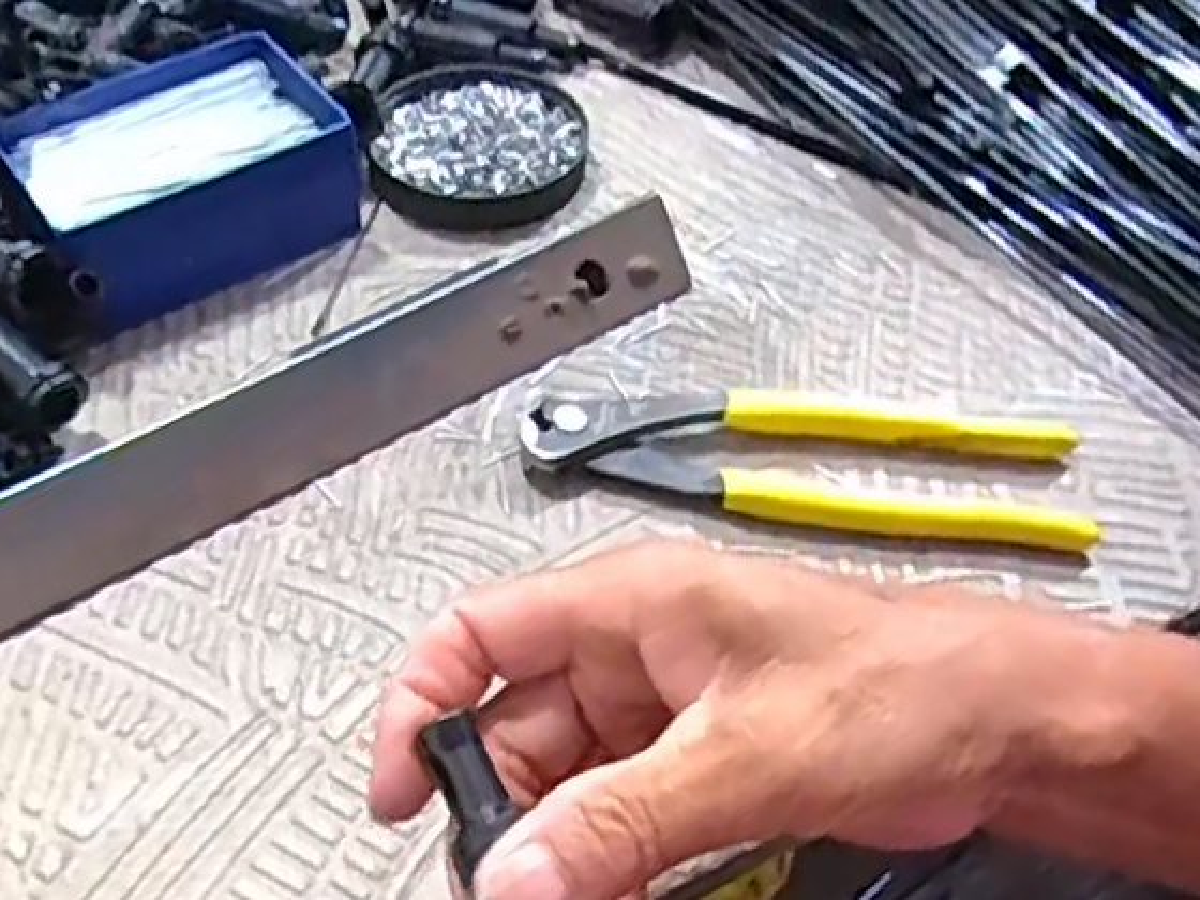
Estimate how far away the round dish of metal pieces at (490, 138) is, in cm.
48.7
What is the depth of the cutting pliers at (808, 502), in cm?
37.9
